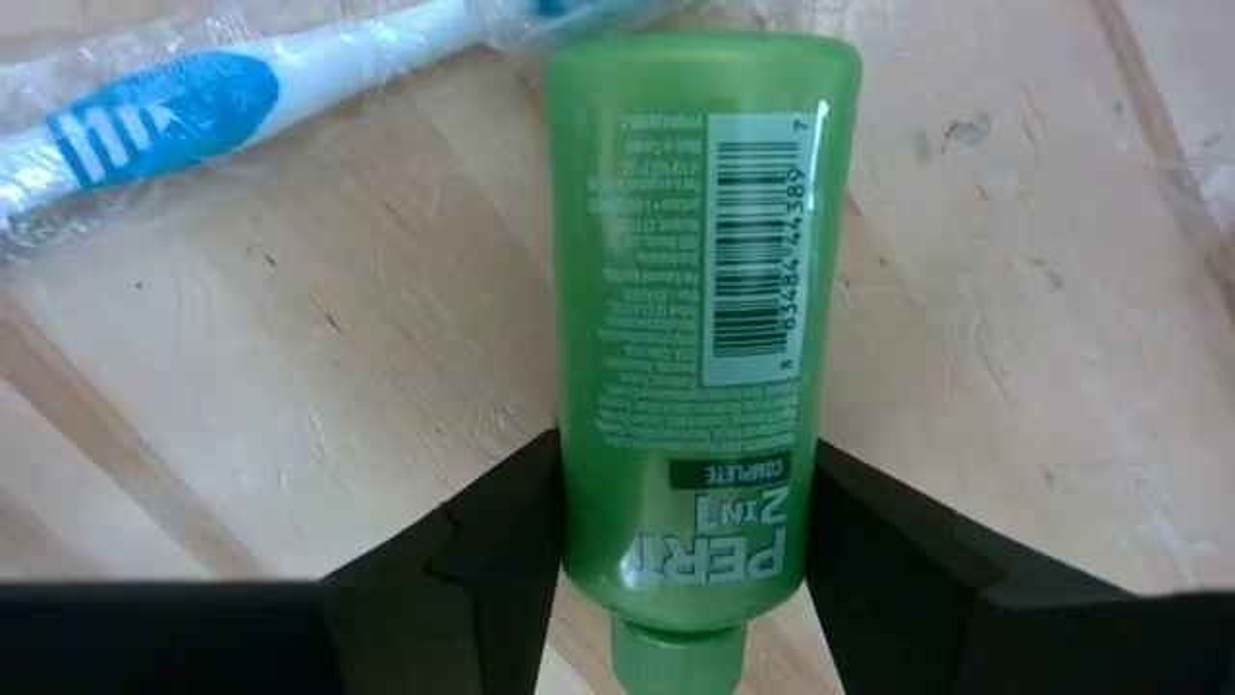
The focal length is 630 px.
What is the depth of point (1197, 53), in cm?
8.4
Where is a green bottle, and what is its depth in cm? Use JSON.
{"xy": [699, 307], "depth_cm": 7.4}
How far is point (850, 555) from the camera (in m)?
0.080
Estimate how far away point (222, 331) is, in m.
0.099
